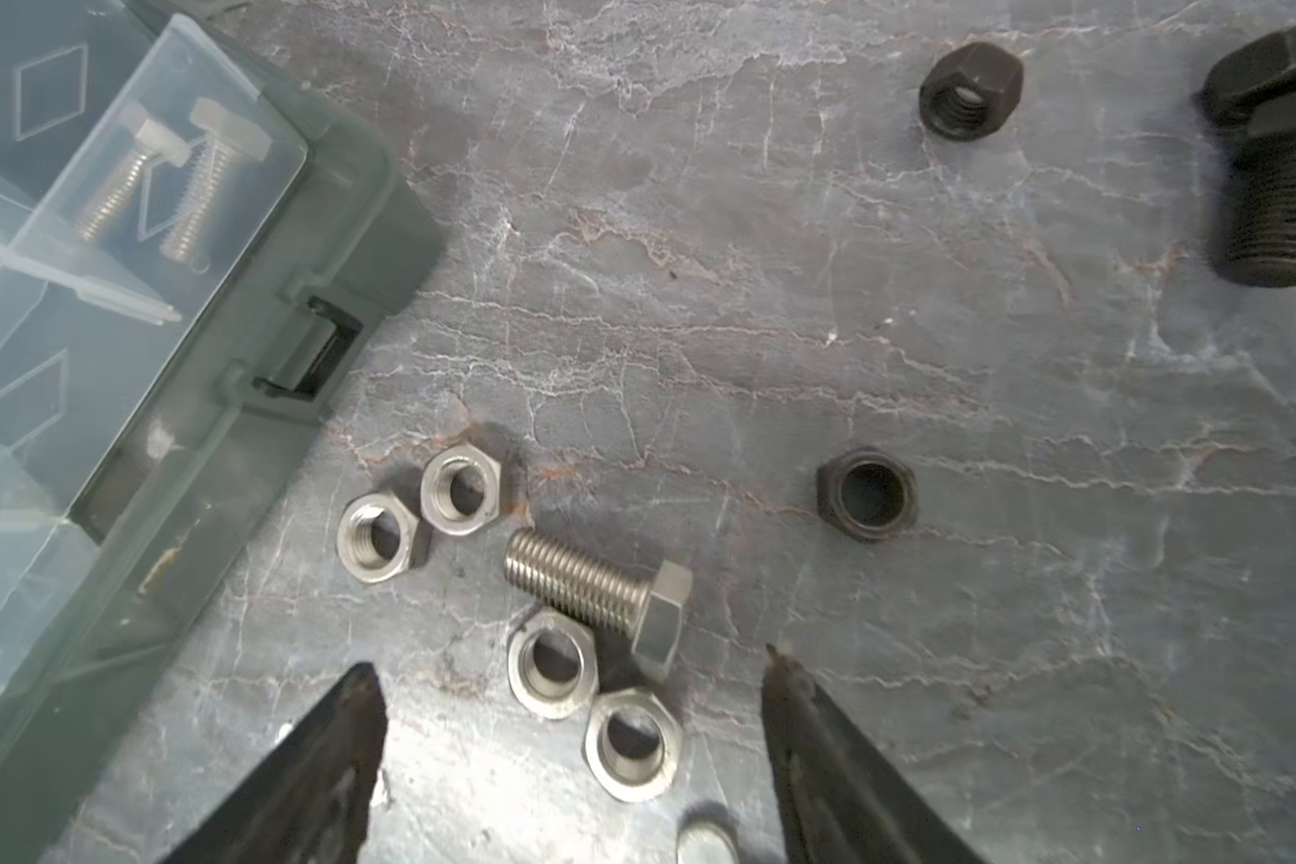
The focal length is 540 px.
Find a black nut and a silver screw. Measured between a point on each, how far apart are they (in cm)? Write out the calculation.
Black nut: at (974, 84), depth ~ 13.9 cm
Silver screw: at (579, 583), depth ~ 13.8 cm
Difference in the image plane ~ 15.8 cm
Depth difference = 13.9 - 13.8 = 0.1 cm
Distance = sqrt(difference in the image plane**2 + depth difference**2) = sqrt(15.8**2 + 0.1**2) = 15.8 cm
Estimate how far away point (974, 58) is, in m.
0.139
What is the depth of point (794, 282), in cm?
15.7
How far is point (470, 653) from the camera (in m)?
0.155
